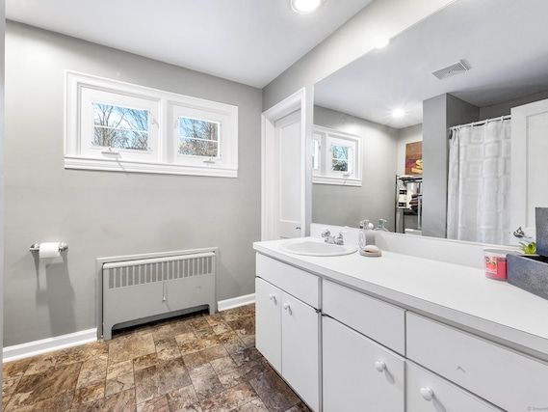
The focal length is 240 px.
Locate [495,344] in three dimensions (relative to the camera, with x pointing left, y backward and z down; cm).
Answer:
(-57, -64, 36)

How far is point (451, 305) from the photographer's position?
0.72 metres

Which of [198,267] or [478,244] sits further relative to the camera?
[198,267]

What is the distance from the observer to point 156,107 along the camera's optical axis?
2259mm

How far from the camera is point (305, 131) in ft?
6.89

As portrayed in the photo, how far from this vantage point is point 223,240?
2.59 meters

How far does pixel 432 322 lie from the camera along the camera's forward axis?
30.0 inches

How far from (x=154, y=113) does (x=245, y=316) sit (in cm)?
214

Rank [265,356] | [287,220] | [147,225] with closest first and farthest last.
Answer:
[265,356] < [147,225] < [287,220]

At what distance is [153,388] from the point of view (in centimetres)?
146

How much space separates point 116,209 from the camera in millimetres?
2072

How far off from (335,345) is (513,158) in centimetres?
112

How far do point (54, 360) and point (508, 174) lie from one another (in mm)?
2967

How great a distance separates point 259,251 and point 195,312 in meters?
1.32

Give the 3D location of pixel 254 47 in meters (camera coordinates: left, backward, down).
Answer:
(0.17, -2.05, -1.34)

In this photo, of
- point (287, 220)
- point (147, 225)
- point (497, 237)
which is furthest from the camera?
point (287, 220)

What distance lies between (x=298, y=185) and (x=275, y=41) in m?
1.25

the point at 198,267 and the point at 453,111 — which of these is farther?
the point at 198,267

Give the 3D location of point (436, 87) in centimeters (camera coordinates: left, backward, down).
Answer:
(-87, -132, -63)

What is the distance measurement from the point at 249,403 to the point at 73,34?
287 cm

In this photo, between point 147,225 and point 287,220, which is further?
point 287,220

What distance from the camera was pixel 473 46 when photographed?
1159mm

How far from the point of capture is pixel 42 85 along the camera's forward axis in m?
1.80
